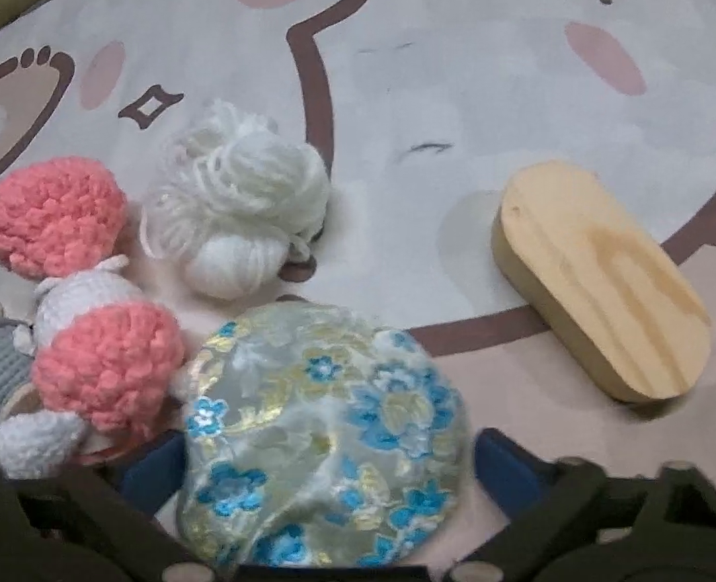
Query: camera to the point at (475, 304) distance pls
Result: It's about 0.155 m away.
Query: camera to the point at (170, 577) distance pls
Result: It's about 0.051 m away.
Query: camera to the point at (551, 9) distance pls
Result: It's about 0.198 m away.
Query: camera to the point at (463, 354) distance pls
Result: It's about 0.149 m away.
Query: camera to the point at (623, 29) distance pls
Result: It's about 0.196 m away.
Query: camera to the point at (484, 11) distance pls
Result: It's about 0.196 m away.
